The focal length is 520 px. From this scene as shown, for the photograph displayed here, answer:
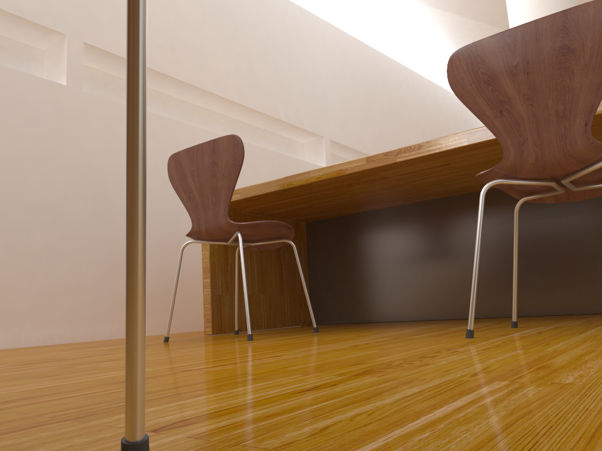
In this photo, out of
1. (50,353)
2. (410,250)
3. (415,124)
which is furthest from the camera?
(415,124)

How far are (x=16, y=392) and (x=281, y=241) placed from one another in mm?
1320

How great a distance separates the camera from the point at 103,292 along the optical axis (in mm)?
2489

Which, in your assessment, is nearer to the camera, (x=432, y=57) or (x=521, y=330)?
(x=521, y=330)

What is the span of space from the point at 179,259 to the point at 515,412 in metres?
1.63

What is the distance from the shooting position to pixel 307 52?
167 inches

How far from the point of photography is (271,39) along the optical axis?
3876 mm

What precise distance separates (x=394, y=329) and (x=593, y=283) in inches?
33.3

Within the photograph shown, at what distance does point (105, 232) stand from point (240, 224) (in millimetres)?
1074

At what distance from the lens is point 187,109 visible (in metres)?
3.40

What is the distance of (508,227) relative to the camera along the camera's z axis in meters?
2.23

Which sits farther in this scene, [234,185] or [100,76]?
[100,76]

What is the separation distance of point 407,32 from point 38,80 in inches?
174

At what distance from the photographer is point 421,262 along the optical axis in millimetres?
2453

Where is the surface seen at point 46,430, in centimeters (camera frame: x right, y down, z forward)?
(-21, 17, 44)

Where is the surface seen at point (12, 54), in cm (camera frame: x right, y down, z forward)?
(-140, -83, 252)

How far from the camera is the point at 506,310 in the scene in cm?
220

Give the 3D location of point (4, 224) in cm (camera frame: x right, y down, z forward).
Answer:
(-123, 0, 217)

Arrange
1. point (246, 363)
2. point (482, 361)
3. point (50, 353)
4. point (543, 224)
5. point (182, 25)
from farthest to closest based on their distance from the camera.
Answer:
point (182, 25) → point (543, 224) → point (50, 353) → point (246, 363) → point (482, 361)

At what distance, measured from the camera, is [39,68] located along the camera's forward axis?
8.61ft

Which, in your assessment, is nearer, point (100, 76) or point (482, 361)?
point (482, 361)

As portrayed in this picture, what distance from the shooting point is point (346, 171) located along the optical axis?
1.88 metres

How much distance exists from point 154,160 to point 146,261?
555 millimetres
